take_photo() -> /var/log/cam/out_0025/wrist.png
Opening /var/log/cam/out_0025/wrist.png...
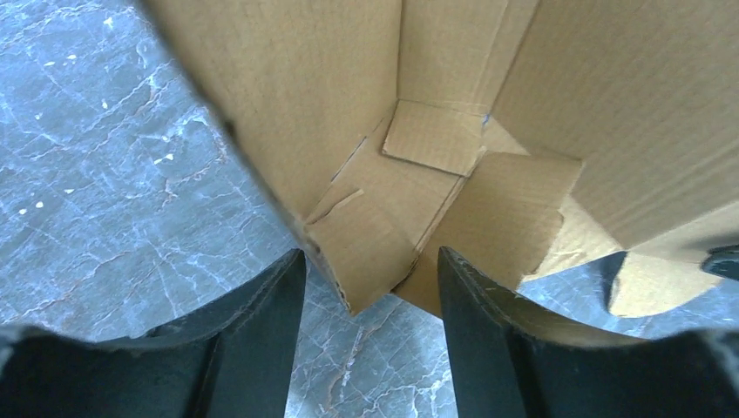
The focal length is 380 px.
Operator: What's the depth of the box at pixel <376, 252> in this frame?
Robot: around 0.160 meters
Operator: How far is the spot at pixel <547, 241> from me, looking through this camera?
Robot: around 0.140 meters
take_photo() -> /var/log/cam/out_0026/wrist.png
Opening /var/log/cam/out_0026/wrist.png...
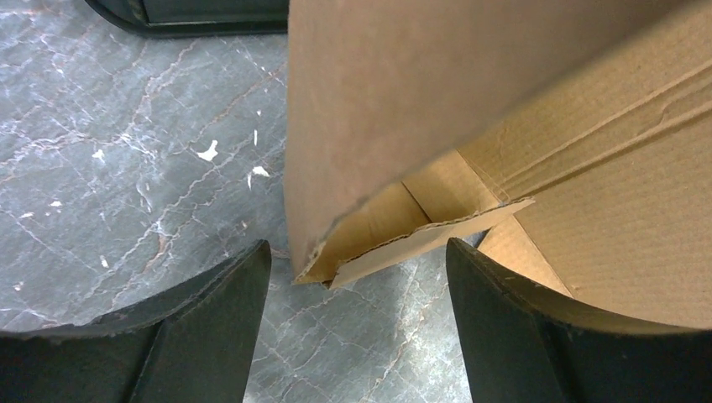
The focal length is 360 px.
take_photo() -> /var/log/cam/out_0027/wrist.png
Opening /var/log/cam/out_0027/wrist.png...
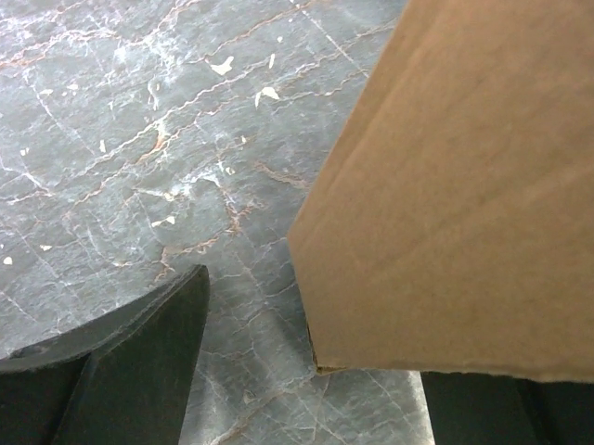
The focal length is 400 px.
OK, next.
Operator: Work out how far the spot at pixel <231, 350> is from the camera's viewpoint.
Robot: around 0.150 meters
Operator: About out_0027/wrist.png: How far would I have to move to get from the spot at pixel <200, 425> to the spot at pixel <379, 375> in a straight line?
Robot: around 0.067 meters
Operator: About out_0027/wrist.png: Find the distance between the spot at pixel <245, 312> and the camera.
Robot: around 0.155 meters
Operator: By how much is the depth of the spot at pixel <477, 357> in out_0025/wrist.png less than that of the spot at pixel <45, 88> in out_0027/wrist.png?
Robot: 0.085 meters
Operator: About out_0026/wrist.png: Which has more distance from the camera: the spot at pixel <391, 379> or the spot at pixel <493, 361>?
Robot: the spot at pixel <391, 379>
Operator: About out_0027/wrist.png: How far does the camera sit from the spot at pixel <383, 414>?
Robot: around 0.147 meters
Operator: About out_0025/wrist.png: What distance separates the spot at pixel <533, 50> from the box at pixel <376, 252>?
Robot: around 0.100 meters
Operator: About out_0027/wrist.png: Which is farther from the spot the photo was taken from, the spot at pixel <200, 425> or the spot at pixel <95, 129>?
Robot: the spot at pixel <95, 129>
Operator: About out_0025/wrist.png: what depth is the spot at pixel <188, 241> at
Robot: around 0.175 meters
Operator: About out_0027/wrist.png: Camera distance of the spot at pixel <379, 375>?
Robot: around 0.151 meters
